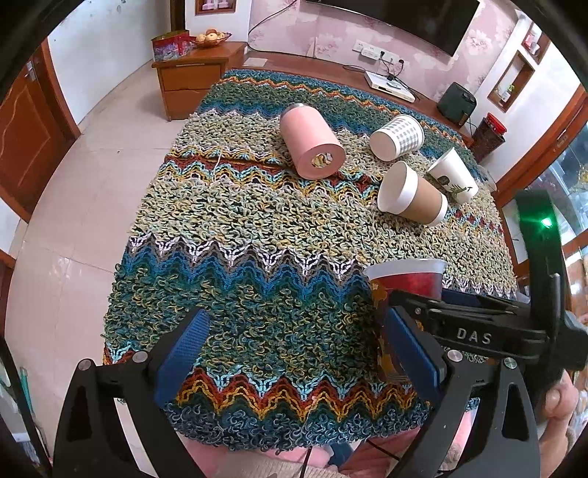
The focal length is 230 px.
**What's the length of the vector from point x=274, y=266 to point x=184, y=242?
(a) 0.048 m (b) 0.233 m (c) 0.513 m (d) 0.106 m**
d

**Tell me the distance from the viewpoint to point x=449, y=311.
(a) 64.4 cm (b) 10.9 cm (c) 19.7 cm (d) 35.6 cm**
b

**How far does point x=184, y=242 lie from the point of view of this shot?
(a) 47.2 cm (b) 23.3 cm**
b

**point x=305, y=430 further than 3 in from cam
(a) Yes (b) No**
a

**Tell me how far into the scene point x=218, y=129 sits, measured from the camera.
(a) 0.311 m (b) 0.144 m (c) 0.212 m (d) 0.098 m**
a

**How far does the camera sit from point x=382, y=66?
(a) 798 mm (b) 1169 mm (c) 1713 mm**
b

